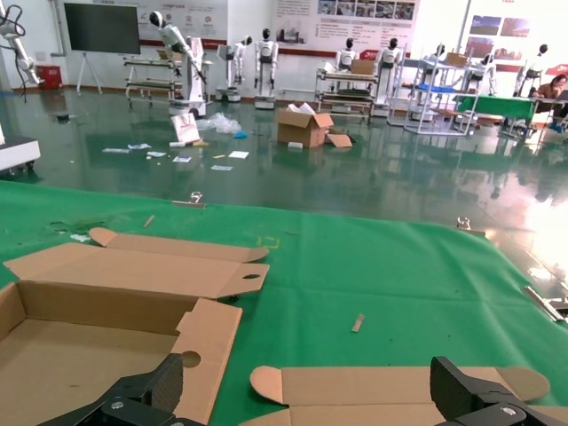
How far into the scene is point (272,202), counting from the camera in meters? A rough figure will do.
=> 2.7 metres.
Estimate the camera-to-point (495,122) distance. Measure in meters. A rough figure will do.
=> 5.4 metres.
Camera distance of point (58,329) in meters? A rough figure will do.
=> 0.4 metres.
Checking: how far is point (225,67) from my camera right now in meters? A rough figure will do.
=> 5.8 metres.
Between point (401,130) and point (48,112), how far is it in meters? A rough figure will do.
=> 4.9 metres.
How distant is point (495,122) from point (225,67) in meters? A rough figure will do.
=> 4.4 metres.
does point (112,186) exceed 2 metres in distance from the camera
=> Yep.
